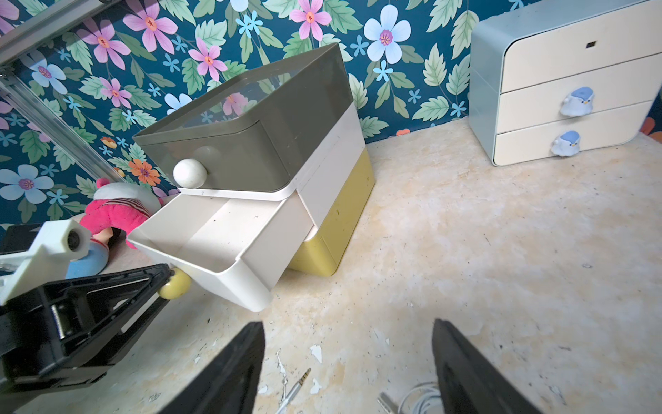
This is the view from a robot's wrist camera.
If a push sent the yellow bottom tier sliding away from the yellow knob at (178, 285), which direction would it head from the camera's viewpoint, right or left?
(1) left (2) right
2
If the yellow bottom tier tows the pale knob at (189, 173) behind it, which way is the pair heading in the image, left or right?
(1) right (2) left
1
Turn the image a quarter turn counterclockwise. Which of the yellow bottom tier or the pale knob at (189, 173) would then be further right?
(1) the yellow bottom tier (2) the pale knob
1
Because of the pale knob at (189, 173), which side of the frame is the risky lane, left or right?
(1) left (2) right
1
